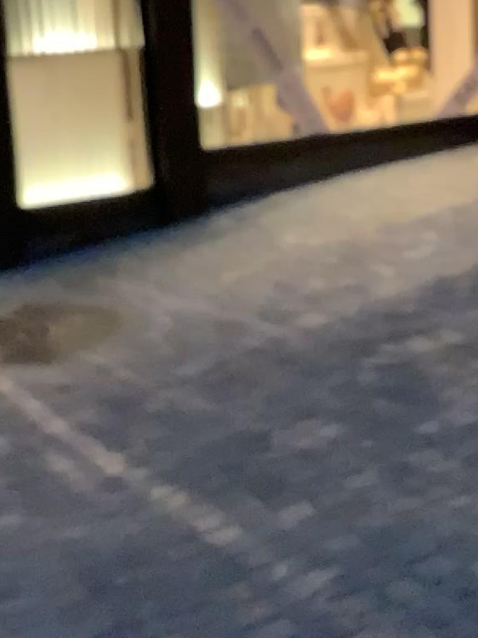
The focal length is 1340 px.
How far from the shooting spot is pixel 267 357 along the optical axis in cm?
459

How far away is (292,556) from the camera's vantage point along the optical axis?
3079mm

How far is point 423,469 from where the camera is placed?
3.44 metres

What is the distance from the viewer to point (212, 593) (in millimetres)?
2966

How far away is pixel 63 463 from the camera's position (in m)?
3.92
